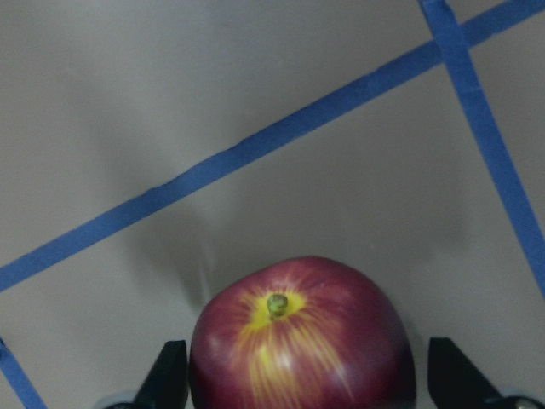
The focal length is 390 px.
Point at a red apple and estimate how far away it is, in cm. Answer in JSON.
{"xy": [303, 334], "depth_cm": 13.5}
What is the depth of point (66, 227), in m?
0.171
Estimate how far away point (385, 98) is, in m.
0.158
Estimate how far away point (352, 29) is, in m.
0.154
